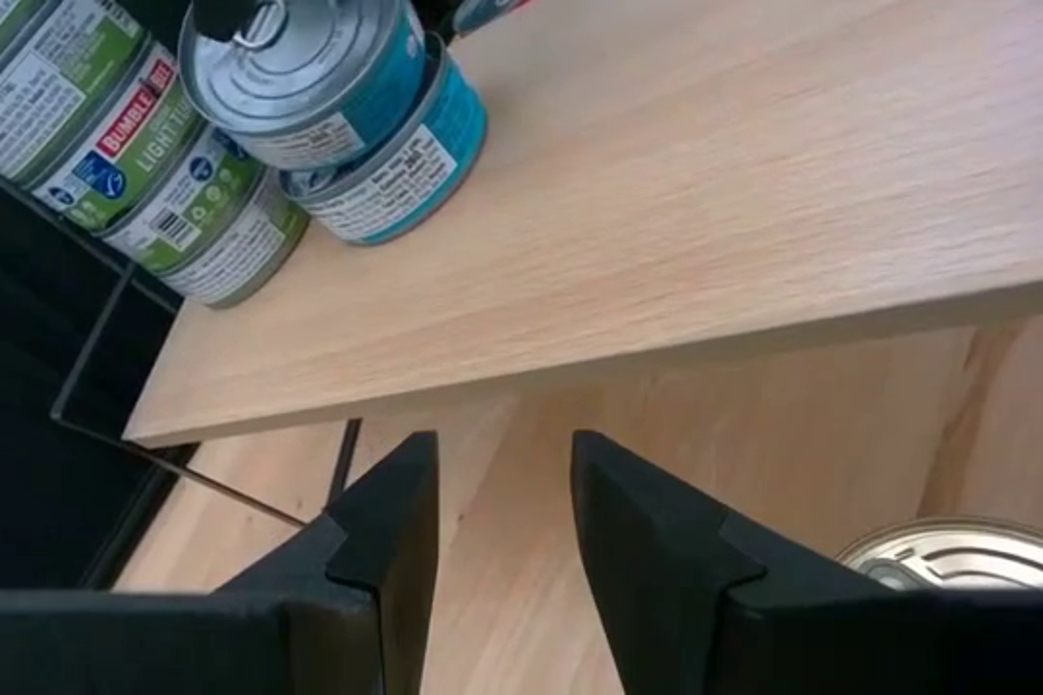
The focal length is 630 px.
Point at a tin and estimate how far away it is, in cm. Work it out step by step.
Pixel: (375, 195)
Endpoints: (325, 224), (469, 87)
Apparent size = sqrt((469 - 325)^2 + (224 - 87)^2) = 199 px
Physical size: about 7.2 cm
Distance from the camera = focal length * physical size / apparent size = 630 * 7.2 / 199 = 22.8 cm
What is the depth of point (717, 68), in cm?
18.6
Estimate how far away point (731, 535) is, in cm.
6.7
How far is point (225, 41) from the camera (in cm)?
20.2
